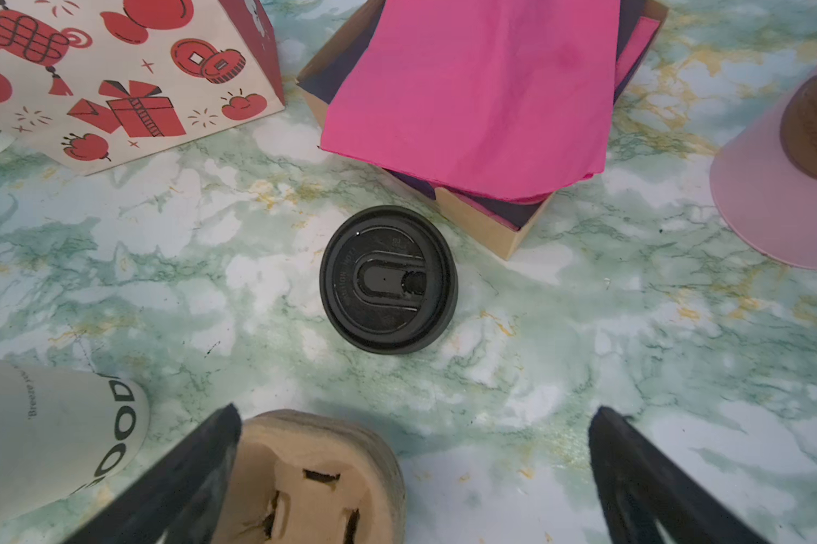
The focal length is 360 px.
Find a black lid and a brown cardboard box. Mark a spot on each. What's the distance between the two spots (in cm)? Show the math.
Black lid: pixel (387, 264), depth ≈ 22.4 cm
Brown cardboard box: pixel (456, 206), depth ≈ 24.5 cm
Difference in the image plane ≈ 5.6 cm
Depth difference = 24.5 − 22.4 = 2.1 cm
Straight-line distance = √(difference in the image plane² + depth difference²) = √(5.6² + 2.1²) = 6.0 cm
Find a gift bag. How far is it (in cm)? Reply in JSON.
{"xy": [85, 24], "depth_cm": 24.0}
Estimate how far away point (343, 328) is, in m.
0.225
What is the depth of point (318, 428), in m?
0.179
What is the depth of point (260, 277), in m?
0.291
